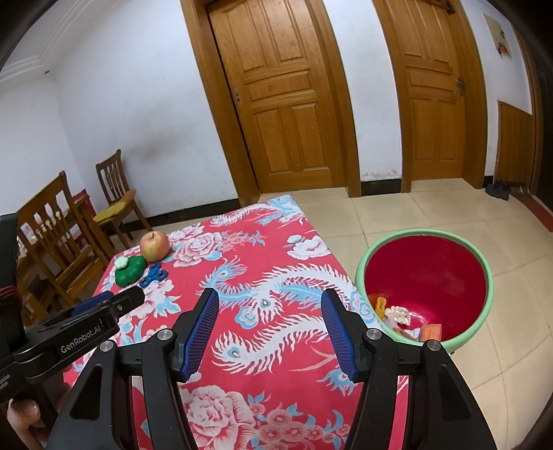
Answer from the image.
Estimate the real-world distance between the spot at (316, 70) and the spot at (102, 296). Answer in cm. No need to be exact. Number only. 175
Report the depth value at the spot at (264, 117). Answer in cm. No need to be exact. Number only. 155
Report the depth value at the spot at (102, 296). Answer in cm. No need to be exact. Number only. 17
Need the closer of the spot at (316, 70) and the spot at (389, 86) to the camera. spot at (389, 86)
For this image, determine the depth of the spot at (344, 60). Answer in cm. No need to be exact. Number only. 97
